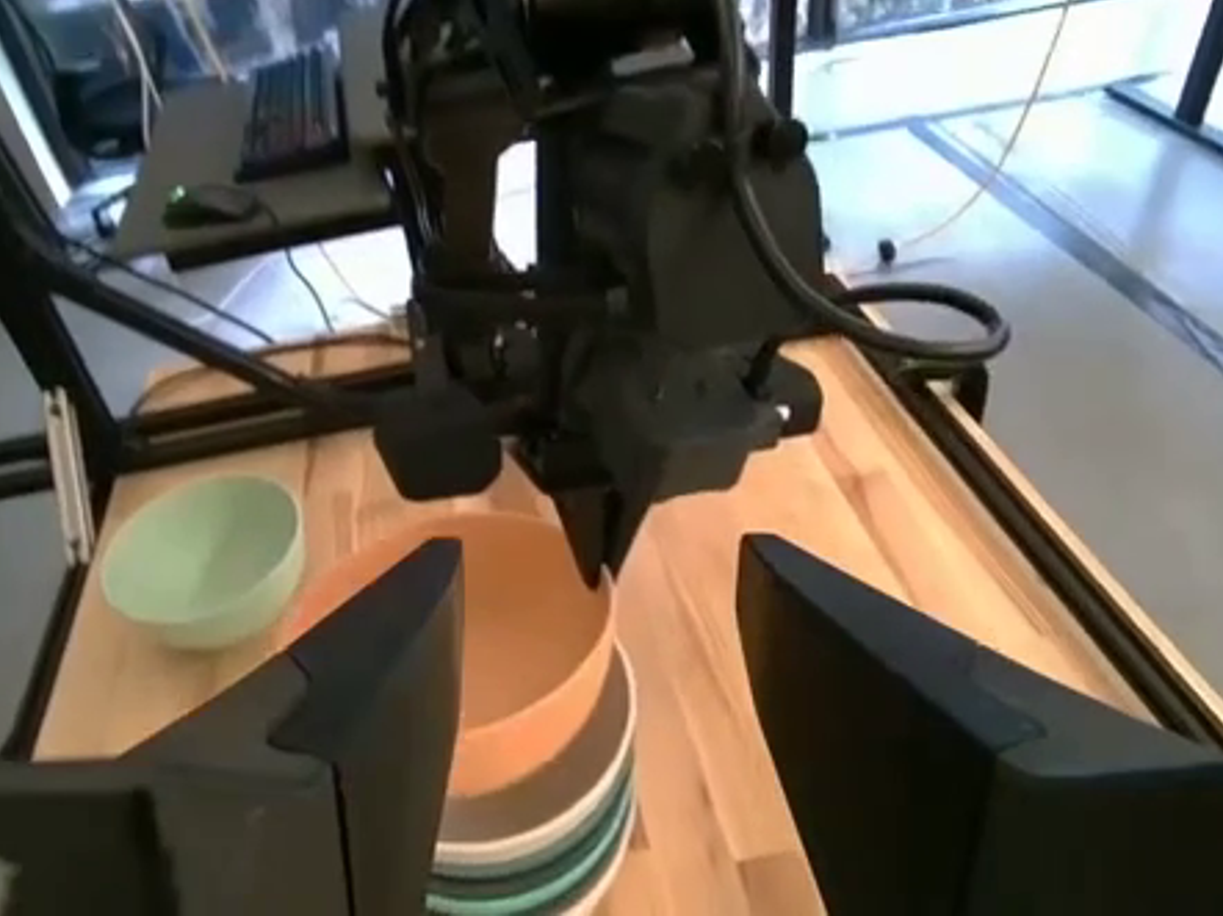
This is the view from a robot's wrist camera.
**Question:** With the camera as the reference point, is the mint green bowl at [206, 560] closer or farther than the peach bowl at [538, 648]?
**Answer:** farther

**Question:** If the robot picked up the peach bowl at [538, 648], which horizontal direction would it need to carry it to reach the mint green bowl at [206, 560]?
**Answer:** left

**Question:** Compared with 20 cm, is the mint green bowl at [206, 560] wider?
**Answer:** No.

